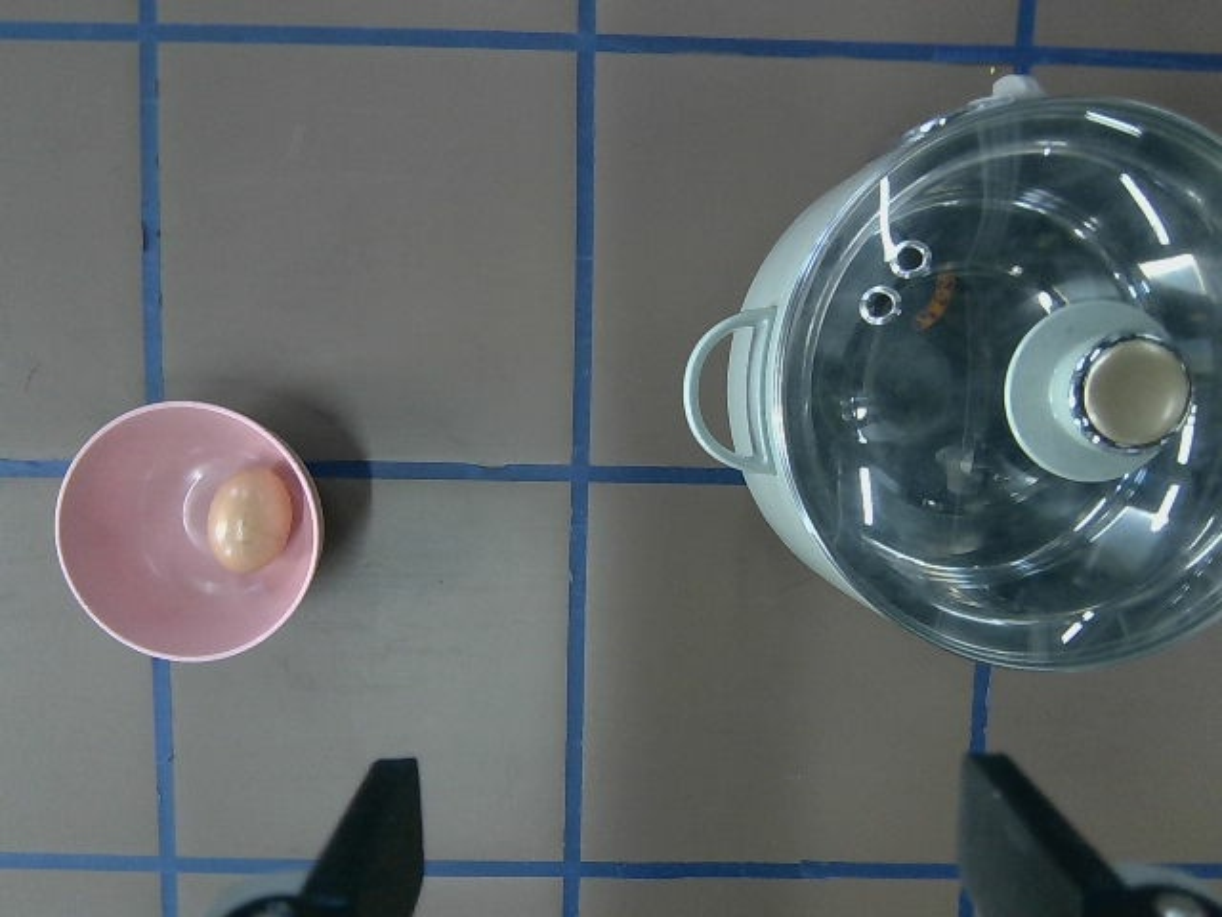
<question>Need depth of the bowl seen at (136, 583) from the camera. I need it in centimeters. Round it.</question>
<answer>48 centimeters</answer>
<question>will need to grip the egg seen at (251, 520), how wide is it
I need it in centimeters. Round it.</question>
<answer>5 centimeters</answer>
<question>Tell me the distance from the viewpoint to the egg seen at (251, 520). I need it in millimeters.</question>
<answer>470 millimeters</answer>
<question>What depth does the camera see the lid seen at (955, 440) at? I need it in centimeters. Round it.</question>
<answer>46 centimeters</answer>
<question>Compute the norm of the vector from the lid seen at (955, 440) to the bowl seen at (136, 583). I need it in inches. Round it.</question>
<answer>17 inches</answer>
